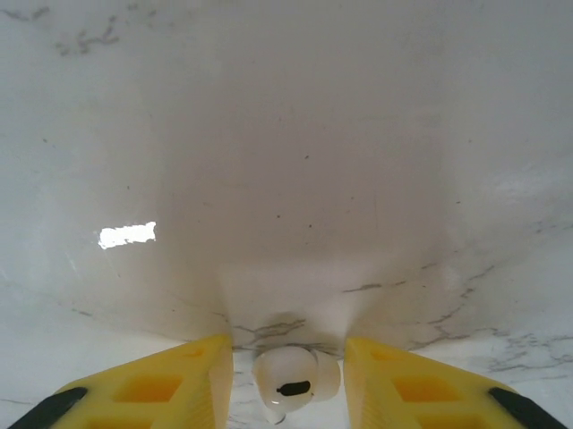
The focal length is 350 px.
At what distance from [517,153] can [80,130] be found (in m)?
0.078

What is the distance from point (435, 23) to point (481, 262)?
50 mm

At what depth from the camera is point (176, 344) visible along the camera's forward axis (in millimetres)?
94

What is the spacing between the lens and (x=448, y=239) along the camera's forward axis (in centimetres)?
7.3

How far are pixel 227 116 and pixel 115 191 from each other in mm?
28

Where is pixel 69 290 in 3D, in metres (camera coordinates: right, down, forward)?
(-0.052, 0.018, 0.084)

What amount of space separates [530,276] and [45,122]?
0.339 feet

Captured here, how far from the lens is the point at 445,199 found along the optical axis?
6.8cm

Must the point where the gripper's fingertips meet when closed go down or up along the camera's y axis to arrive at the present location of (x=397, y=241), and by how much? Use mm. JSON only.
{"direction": "up", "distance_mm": 30}

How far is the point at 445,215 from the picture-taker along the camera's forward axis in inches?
2.77

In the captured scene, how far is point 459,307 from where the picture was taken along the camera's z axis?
0.276 feet

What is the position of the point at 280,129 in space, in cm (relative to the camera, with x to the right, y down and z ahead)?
(-0.1, -1.5, 6.1)

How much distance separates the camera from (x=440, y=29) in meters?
0.052

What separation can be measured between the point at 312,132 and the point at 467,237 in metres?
0.040

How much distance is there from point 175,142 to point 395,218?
0.147 ft

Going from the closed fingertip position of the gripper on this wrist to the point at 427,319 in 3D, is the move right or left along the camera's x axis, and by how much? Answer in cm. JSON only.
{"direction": "right", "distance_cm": 3.4}

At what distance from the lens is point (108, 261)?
7.9 centimetres

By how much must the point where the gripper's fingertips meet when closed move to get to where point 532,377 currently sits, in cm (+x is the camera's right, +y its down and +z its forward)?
(6.9, 1.0, 0.6)

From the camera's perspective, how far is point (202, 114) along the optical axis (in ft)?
0.198

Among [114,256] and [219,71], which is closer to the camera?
[219,71]

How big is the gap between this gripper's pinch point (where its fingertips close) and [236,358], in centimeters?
1.5

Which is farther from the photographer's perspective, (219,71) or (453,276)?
(453,276)

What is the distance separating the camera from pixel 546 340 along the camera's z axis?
0.090 meters

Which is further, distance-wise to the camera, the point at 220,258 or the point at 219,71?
the point at 220,258

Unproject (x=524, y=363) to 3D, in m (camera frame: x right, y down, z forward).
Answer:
(0.065, 0.040, 0.096)
